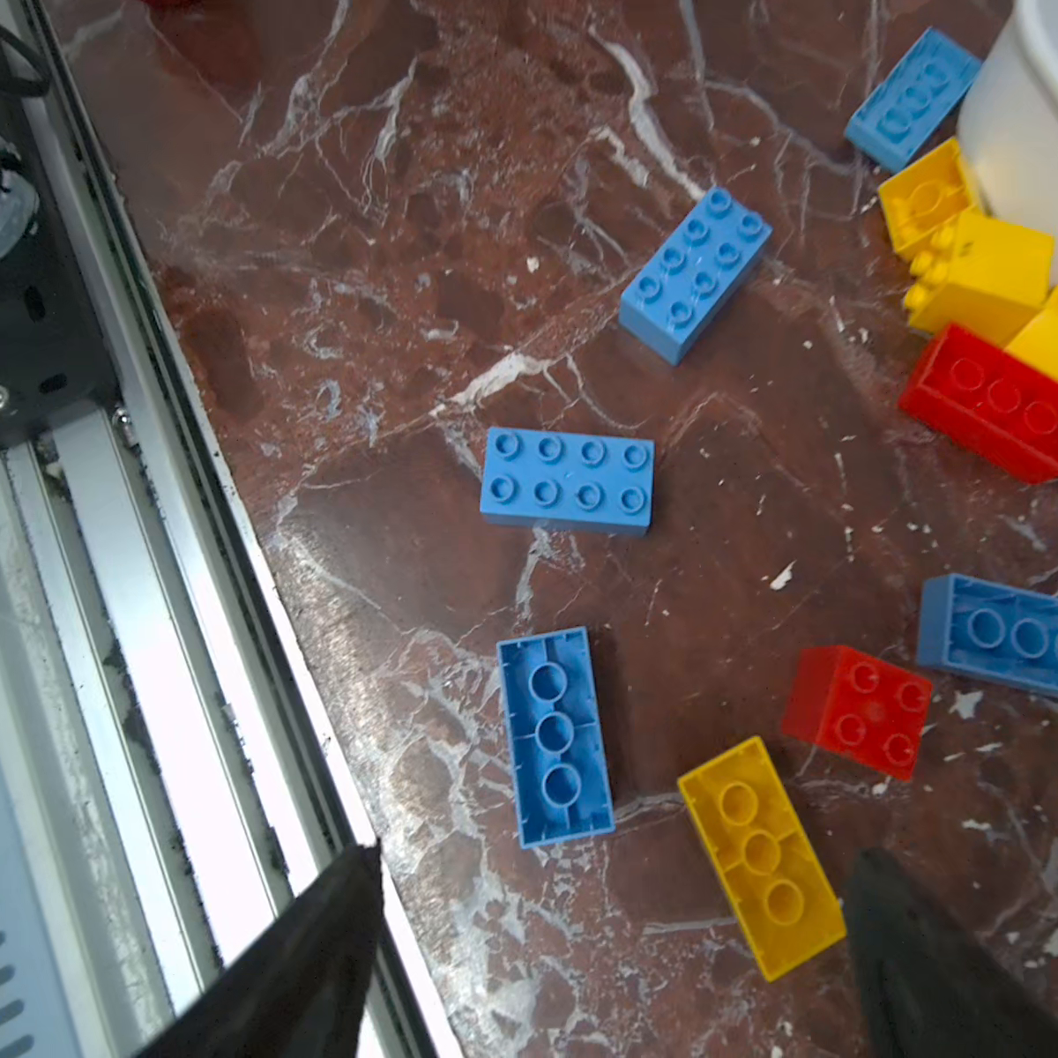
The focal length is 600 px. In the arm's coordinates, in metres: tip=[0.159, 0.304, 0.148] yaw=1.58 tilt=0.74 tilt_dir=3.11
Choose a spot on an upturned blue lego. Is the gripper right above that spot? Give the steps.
Upturned blue lego: at (555, 736)
Going straight down, the gripper lands at: (598, 784)
Gap right in the picture ~ -0.016 m
Gap up in the picture ~ 0.015 m
Picture right, in the arm's axes = (cos(yaw), sin(yaw)) = (cos(1.58), sin(1.58)) = (-0.009, 1.000)
Picture up, in the arm's axes = (-sin(yaw), cos(yaw)) = (-1.000, -0.009)
Move = gap right * picture right + gap up * picture up = -0.016 * (-0.009, 1.000) + 0.015 * (-1.000, -0.009) = (-0.015, -0.016) m
Goal = tip + move = (0.159, 0.304) + (-0.015, -0.016) = (0.144, 0.288) m
Distance to move = sqrt((-0.015)**2 + (-0.016)**2) = 0.022 m
Lined up (within 0.02 m)? 0.022 >= 0.02, so no
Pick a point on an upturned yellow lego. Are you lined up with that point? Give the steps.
Upturned yellow lego: at (758, 856)
Going straight down, the gripper lands at: (598, 784)
Gap right in the picture ~ 0.055 m
Gap up in the picture ~ -0.021 m
Picture right, in the arm's axes = (cos(yaw), sin(yaw)) = (cos(1.58), sin(1.58)) = (-0.009, 1.000)
Picture up, in the arm's axes = (-sin(yaw), cos(yaw)) = (-1.000, -0.009)
Move = gap right * picture right + gap up * picture up = 0.055 * (-0.009, 1.000) + (-0.021) * (-1.000, -0.009) = (0.021, 0.055) m
Goal = tip + move = (0.159, 0.304) + (0.021, 0.055) = (0.180, 0.359) m
Distance to move = sqrt(0.021**2 + 0.055**2) = 0.059 m
Lined up (within 0.02 m)? 0.059 >= 0.02, so no
